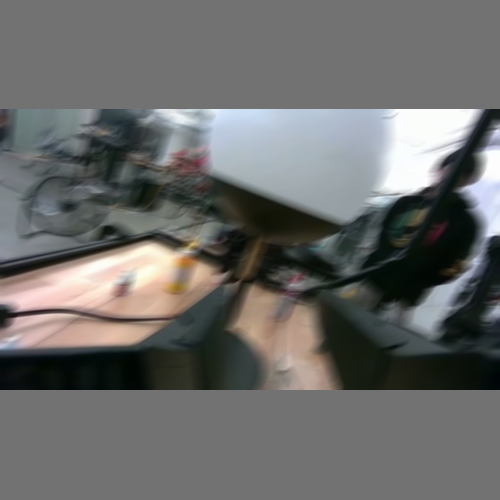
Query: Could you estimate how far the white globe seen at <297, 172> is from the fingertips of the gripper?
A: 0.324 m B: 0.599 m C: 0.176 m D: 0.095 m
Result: C: 0.176 m
